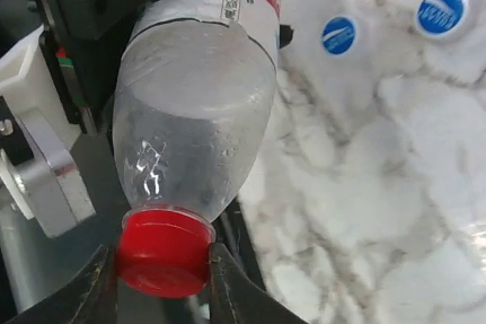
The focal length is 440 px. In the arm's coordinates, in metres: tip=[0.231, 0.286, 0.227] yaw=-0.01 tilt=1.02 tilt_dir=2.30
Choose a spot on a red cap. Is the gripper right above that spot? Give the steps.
Red cap: at (162, 254)
Where the gripper would land: (412, 181)
Offset right in the image ≈ 0.010 m (as if seen from straight overhead; perspective puts the point's pixel left of the landing spot)
Offset up in the image ≈ 0.005 m (as if seen from straight overhead; perspective puts the point's pixel below the landing spot)
Image right, in the arm's axes = (cos(yaw), sin(yaw)) = (cos(-0.01), sin(-0.01)) = (1.000, -0.010)
Image up, in the arm's axes = (-sin(yaw), cos(yaw)) = (0.010, 1.000)
Move = offset right * image right + offset up * image up = 0.010 * (1.000, -0.010) + 0.005 * (0.010, 1.000) = (0.010, 0.005) m
Target = tip + move = (0.231, 0.286) + (0.010, 0.005) = (0.241, 0.291) m
Distance to move = sqrt(0.010^2 + 0.005^2) = 0.011 m
Lined up (within 0.02 m)? 0.011 < 0.02, so yes
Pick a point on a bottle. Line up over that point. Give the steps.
Bottle: at (197, 71)
Where the gripper would land: (412, 181)
Offset right in the image ≈ -0.016 m
Offset up in the image ≈ 0.062 m
Image right, in the arm's axes = (cos(yaw), sin(yaw)) = (cos(-0.01), sin(-0.01)) = (1.000, -0.010)
Image up, in the arm's axes = (-sin(yaw), cos(yaw)) = (0.010, 1.000)
Move = offset right * image right + offset up * image up = -0.016 * (1.000, -0.010) + 0.062 * (0.010, 1.000) = (-0.015, 0.062) m
Target = tip + move = (0.231, 0.286) + (-0.015, 0.062) = (0.216, 0.348) m
Distance to move = sqrt((-0.015)^2 + 0.062^2) = 0.064 m
Lined up already (within 0.02 m)? 0.064 >= 0.02, so no
